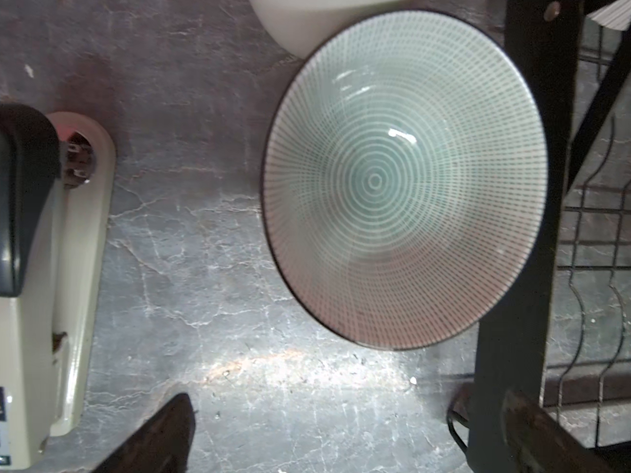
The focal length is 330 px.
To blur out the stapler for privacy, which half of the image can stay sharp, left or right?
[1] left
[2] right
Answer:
[2] right
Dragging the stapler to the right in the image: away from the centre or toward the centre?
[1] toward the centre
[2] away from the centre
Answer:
[1] toward the centre
